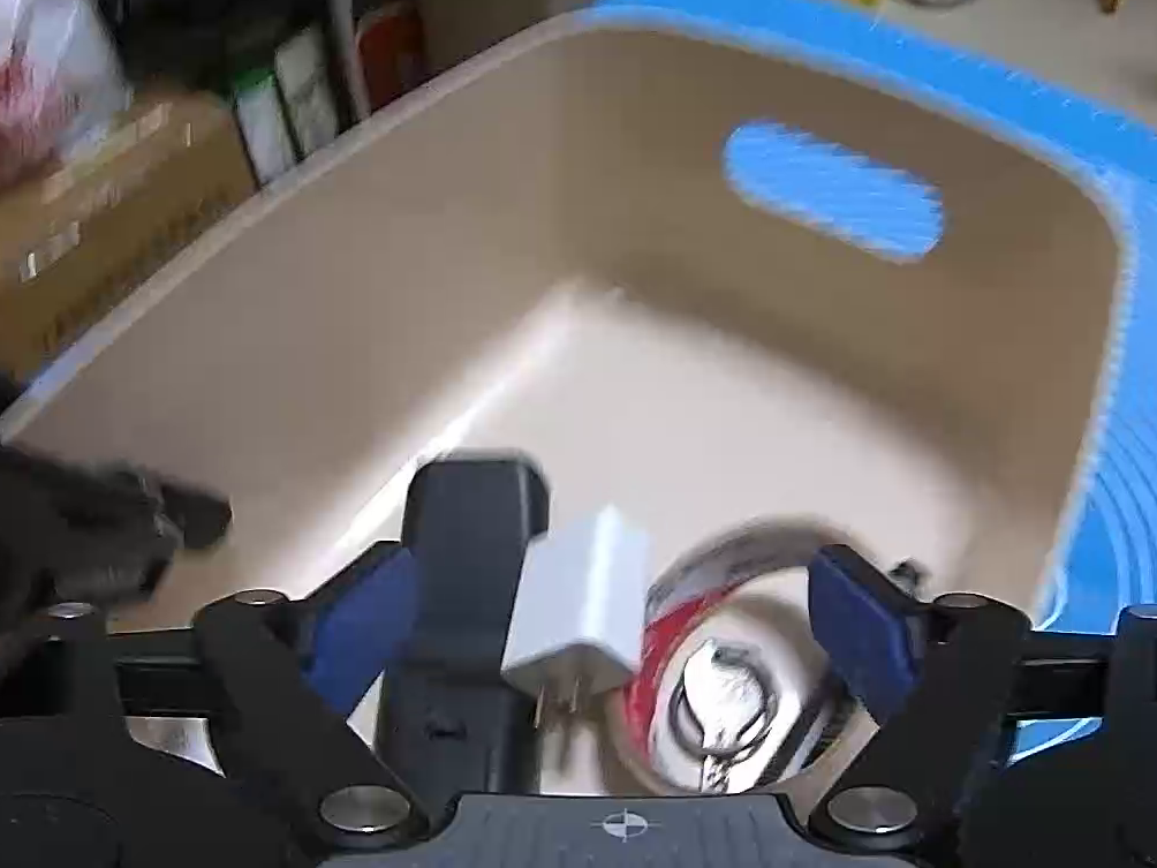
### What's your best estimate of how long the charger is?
Roughly 0.057m

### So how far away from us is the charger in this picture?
Roughly 0.213m

